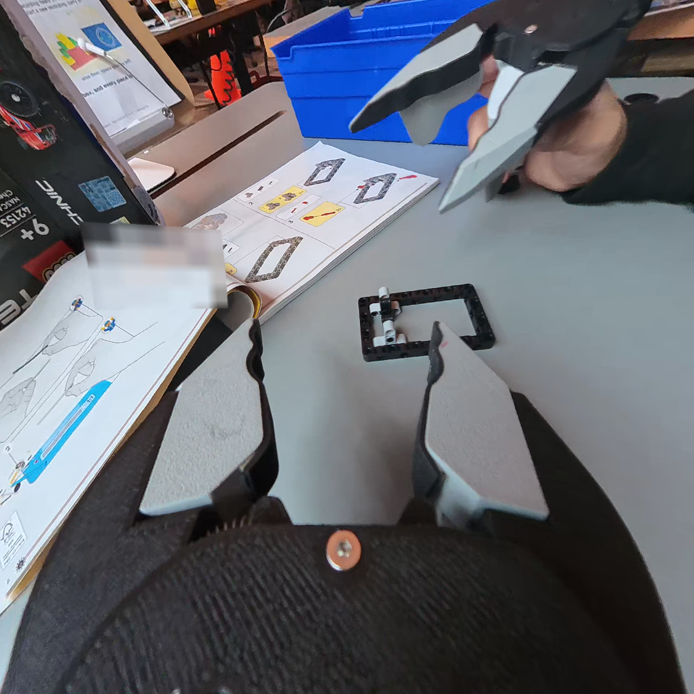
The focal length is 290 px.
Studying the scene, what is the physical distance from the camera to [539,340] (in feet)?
0.638

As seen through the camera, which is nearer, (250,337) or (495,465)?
(495,465)

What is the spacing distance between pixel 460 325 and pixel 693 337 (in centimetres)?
13.6

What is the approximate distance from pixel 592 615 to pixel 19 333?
37.3cm

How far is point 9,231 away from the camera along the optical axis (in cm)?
24.0

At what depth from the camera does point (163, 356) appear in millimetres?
190

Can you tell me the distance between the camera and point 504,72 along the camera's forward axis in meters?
0.201

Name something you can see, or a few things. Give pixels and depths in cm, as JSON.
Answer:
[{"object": "grey desk", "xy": [563, 300], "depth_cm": 21.0}, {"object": "blue bin", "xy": [356, 71], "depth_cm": 34.7}]

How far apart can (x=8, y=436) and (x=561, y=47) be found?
42.8 centimetres

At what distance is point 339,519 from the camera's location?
152 mm

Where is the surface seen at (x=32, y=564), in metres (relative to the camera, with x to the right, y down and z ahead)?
(-0.164, 0.113, 0.152)

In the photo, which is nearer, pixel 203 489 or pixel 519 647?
pixel 519 647

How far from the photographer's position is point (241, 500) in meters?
0.068

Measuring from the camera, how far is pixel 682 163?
22.1cm

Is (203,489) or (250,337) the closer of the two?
(203,489)

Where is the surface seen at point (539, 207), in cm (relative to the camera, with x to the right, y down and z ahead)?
(18.1, -13.1, 27.3)

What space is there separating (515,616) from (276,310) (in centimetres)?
22.8

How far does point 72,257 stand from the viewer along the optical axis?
28.1 cm
